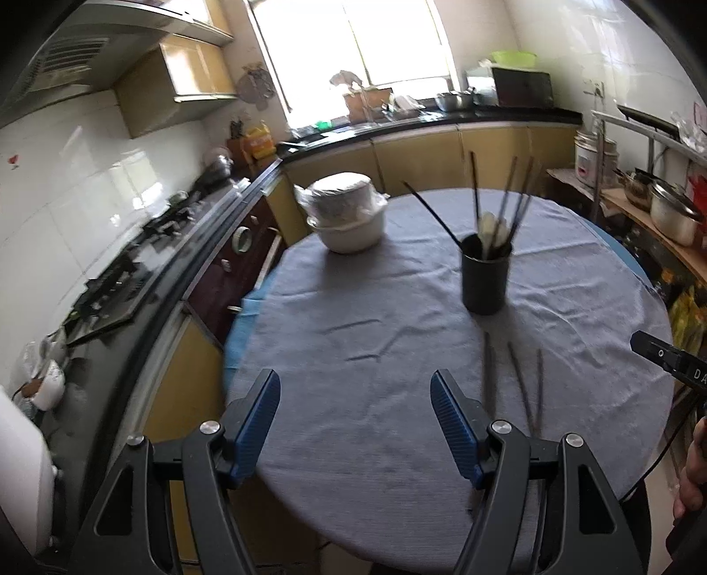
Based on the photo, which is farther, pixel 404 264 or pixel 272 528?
pixel 404 264

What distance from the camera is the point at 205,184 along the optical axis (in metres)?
1.208

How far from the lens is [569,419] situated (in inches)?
8.83

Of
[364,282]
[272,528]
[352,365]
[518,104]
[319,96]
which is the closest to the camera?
[272,528]

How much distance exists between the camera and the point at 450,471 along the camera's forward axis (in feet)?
0.787

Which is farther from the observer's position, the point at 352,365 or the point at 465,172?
the point at 465,172

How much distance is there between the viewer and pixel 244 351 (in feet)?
1.513

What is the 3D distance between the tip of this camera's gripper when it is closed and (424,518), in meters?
0.216

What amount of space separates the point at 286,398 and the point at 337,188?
1.333 ft

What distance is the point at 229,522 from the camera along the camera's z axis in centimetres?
4.3

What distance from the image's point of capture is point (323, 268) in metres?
0.593

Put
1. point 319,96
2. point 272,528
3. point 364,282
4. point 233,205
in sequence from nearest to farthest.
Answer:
point 272,528 < point 364,282 < point 233,205 < point 319,96

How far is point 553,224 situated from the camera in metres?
0.495

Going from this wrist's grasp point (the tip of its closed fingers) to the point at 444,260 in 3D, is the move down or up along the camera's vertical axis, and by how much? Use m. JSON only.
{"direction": "up", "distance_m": 0.119}

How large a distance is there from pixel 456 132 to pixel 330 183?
0.894 m

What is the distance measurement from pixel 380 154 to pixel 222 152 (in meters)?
0.949

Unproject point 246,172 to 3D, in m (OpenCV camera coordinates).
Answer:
(-0.606, -0.743, 1.330)

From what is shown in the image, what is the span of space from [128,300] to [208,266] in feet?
0.617

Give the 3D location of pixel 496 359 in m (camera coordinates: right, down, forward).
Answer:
(0.192, 0.074, 0.322)

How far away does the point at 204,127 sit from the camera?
1336mm

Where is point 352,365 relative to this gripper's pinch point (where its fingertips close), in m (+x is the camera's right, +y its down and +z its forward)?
(-0.001, 0.054, 0.255)

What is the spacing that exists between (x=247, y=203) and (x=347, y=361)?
59.3 centimetres

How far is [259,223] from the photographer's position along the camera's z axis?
78.0 cm

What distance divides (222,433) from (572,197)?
1.821m

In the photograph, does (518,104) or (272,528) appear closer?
(272,528)

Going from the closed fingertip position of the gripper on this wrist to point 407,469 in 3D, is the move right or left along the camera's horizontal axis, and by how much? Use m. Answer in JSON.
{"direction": "right", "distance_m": 0.061}

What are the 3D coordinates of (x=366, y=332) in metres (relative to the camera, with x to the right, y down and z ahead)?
(0.021, 0.045, 0.425)
